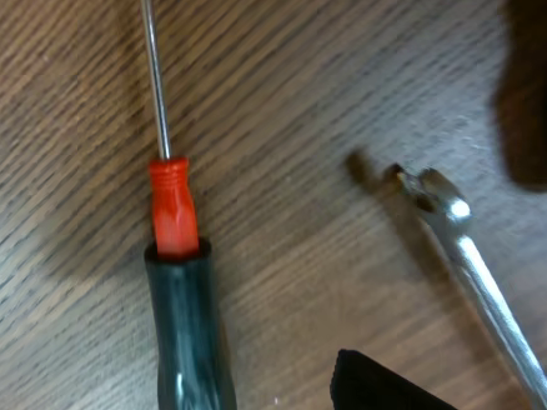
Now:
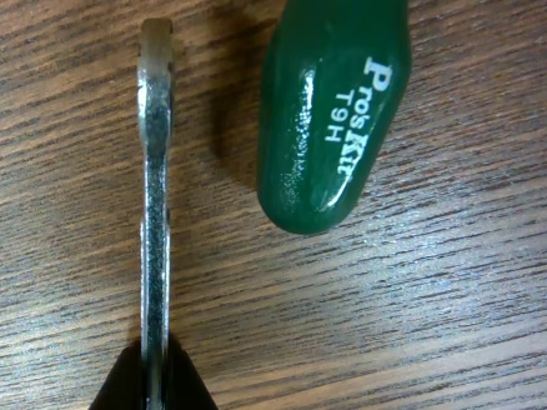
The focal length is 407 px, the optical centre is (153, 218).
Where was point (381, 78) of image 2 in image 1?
out of view
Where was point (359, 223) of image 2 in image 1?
out of view
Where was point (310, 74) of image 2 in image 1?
out of view
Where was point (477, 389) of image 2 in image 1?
out of view
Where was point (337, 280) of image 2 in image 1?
out of view
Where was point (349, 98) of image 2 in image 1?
out of view
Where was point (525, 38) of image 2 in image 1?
out of view
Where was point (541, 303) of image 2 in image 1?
out of view
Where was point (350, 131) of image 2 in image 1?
out of view
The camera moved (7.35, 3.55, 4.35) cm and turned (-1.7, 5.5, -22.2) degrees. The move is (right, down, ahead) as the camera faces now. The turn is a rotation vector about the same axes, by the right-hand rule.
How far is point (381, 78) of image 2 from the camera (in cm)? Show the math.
Match in image 1: out of view, so can't triangulate
Estimated depth ≈ 5.4 cm
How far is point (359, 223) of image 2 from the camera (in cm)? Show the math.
Match in image 1: out of view, so can't triangulate
Estimated depth ≈ 8.2 cm
